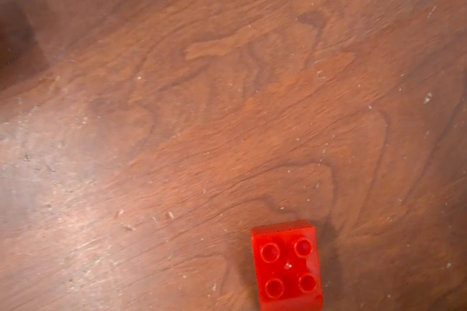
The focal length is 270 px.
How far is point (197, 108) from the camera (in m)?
0.145
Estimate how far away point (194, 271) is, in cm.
15.0
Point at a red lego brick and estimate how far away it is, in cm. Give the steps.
Location: (286, 256)
Edges: (256, 273), (319, 265)
Span in pixels = √((319 − 256)² + (273 − 265)²) = 64 px
Actual span ≈ 3.2 cm
Depth = focal length × actual span / span in pixels = 270 × 3.2 / 64 = 13.5 cm
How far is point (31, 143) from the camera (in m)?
0.143
